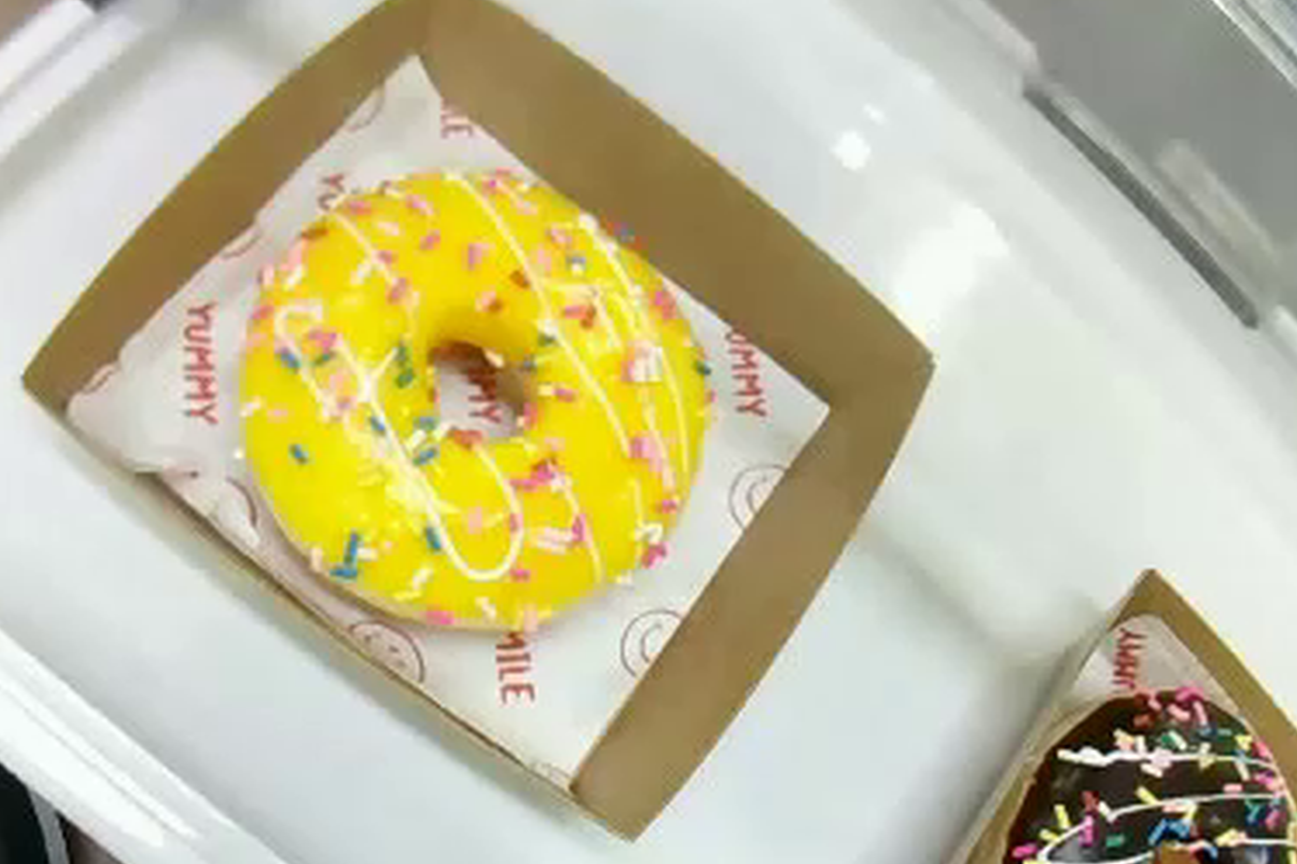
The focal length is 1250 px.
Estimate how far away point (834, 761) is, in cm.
27.2
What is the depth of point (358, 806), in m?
0.242
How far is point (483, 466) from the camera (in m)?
0.227
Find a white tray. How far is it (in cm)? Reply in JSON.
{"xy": [15, 577], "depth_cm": 23.2}
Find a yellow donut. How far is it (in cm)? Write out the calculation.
Position in the image: (445, 525)
Opposite edges: (368, 193), (572, 603)
Size in the image = √((572 - 368)² + (603 - 193)²) = 458 px
True size ≈ 8.8 cm
Depth = focal length × true size / size in the image = 1250 × 8.8 / 458 = 24.0 cm
